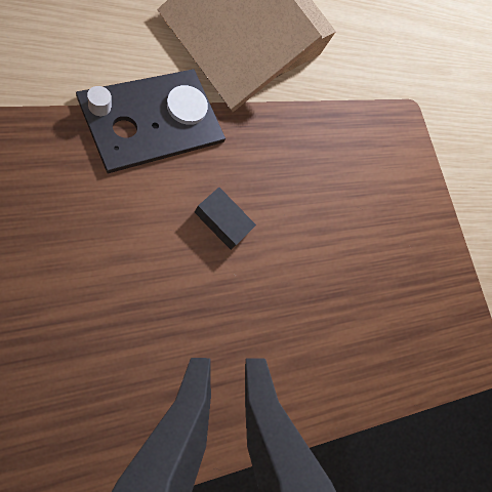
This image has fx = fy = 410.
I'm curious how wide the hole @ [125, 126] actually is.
About 2.6 centimeters

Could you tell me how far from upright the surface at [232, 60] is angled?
About 57°

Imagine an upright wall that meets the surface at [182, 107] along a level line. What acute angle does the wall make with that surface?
About 90°

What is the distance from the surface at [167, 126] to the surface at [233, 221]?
About 12.9 centimeters

